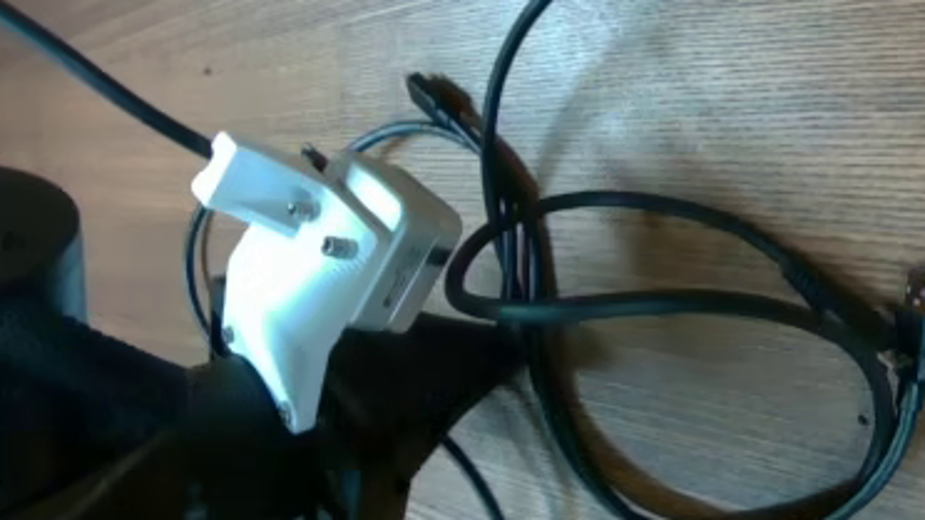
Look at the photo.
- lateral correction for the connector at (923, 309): right
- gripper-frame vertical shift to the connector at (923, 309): 2.1 inches down
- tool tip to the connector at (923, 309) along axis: 4.9 inches
